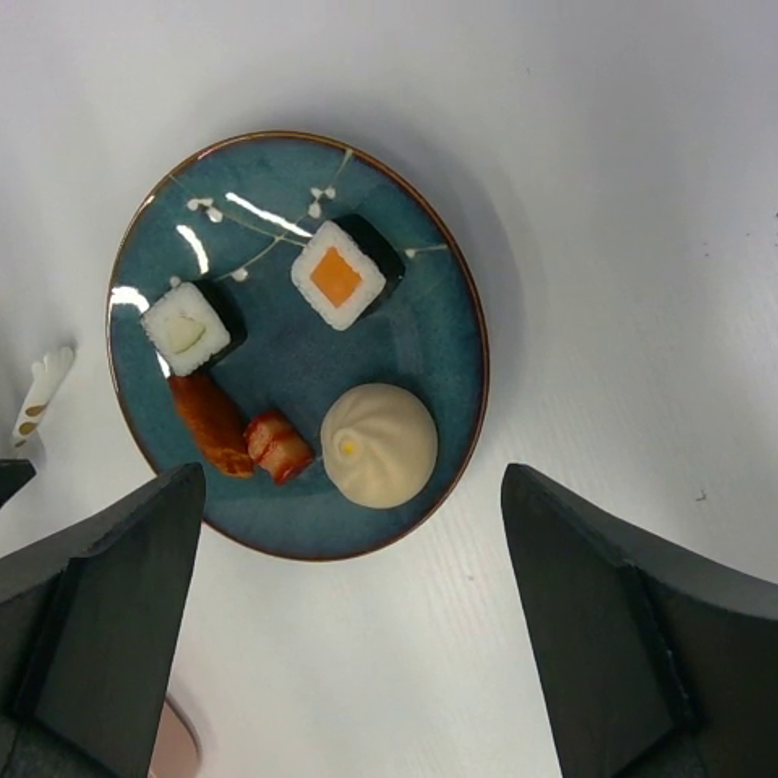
1. is the food near [378, 433] over 10 cm wide
(Y/N)
N.
2. What's the distance from my viewpoint to the food near [378, 433]?
28.2 cm.
3. What's the camera depth reading for the dark teal plate?
31.7 cm.
